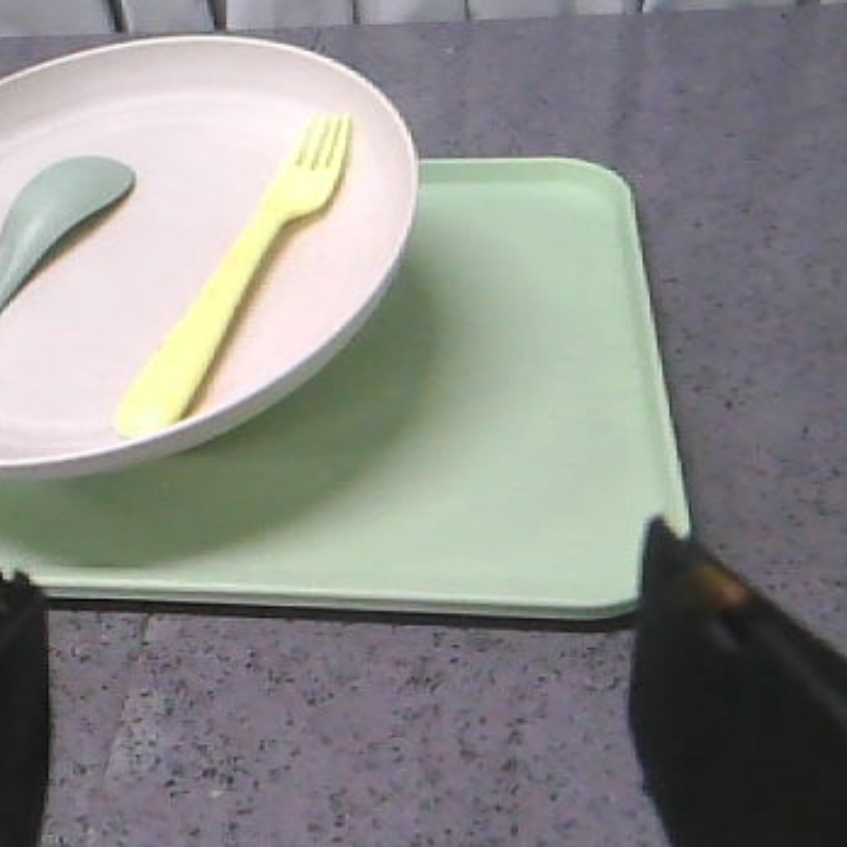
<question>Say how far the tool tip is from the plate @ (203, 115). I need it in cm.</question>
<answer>The fingertips are 39.8 cm from the plate @ (203, 115).</answer>
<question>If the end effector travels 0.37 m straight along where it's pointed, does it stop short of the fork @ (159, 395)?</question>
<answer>nope</answer>
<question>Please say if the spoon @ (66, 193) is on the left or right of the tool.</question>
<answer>Left for the spoon @ (66, 193).</answer>
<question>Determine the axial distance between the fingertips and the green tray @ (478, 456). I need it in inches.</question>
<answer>10.6 in or so.</answer>
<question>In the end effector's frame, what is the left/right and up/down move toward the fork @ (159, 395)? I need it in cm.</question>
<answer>The alignment correction needed for the fork @ (159, 395) in the gripper's own frame is 5.4 cm to the left and 9.3 cm down.</answer>
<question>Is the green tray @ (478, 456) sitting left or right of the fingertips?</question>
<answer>Confirmed: right.</answer>
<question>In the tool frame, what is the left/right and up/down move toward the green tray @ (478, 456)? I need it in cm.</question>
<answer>In gripper coordinates, pointing the fingers straight at the green tray @ (478, 456) calls for a shift of 5.4 cm to the right and 11.7 cm down.</answer>
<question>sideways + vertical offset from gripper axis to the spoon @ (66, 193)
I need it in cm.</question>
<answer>The alignment correction needed for the spoon @ (66, 193) in the end effector's frame is 10.1 cm to the left and 5.0 cm down.</answer>
